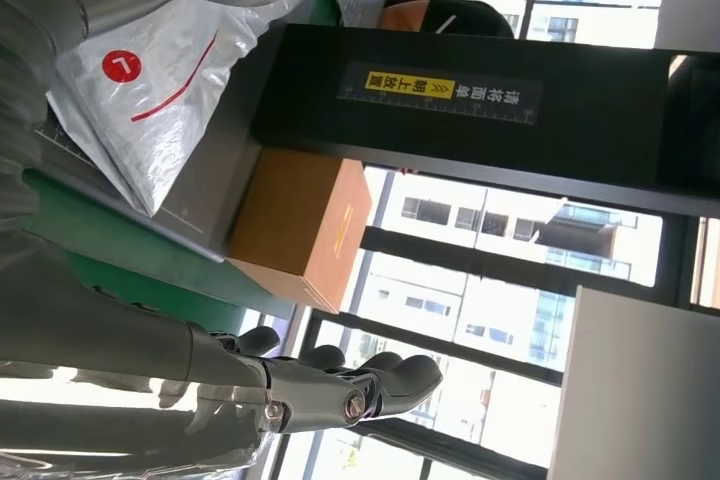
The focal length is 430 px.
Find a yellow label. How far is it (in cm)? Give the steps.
Location: (385, 82)
Endpoints: (367, 80), (453, 90)
Span in pixels = sqrt((453 - 367)^2 + (90 - 80)^2) = 87 px
Physical span ≈ 9.1 cm
Distance = focal length * physical span / span in pixels = 430 * 9.1 / 87 = 45.0 cm
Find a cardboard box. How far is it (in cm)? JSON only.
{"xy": [300, 225], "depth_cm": 51.2}
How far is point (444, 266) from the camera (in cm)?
236.5
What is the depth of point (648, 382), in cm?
180.5
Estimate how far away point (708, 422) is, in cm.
171.3
